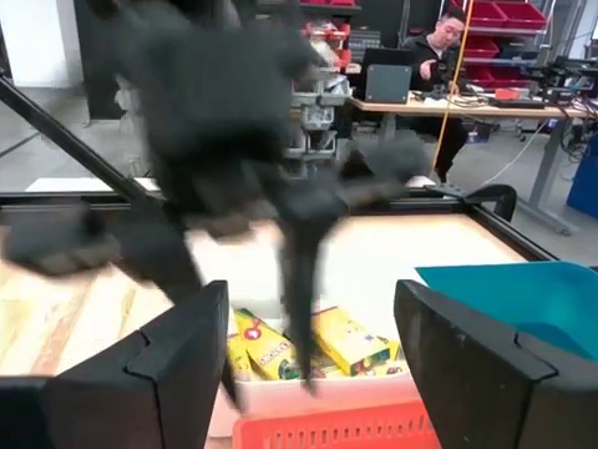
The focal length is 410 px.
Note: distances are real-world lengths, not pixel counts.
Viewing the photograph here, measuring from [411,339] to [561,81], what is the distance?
348.9cm

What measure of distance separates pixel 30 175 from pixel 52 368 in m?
3.02

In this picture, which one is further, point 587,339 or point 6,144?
point 6,144

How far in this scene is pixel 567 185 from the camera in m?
3.35

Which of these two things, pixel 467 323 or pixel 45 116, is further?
pixel 45 116

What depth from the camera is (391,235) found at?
1.917ft

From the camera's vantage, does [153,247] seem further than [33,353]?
No

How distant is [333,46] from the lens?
205.1 centimetres

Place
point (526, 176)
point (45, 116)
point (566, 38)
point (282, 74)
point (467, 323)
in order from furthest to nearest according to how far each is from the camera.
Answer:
point (566, 38) → point (526, 176) → point (45, 116) → point (282, 74) → point (467, 323)

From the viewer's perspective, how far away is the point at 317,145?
224.8cm

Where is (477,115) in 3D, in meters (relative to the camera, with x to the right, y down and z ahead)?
(0.947, -0.580, 2.211)

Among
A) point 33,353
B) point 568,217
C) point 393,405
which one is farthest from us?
point 568,217

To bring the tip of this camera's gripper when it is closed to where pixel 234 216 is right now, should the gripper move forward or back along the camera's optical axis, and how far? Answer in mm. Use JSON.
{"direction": "forward", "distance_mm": 72}

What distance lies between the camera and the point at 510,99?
8.016ft

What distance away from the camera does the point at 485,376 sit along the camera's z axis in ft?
0.23

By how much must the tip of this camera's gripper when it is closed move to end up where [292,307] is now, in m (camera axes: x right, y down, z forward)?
(-0.006, 0.017, 0.066)

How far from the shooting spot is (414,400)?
25.2 centimetres

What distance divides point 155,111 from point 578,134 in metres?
3.49

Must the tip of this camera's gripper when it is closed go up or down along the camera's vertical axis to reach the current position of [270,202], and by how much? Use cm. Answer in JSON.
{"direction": "up", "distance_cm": 2.9}

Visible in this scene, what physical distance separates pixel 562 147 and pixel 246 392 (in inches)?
122.11

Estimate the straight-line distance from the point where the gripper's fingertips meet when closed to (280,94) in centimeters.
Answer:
6.9

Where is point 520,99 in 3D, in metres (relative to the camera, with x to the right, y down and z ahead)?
(1.298, -0.738, 2.458)

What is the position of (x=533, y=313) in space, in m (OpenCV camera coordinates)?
(0.234, 0.089, 0.417)

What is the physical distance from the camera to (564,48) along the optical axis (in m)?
4.43

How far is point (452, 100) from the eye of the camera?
2345 mm

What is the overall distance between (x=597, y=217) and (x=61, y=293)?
3426 millimetres

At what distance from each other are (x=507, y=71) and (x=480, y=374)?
3.58 m
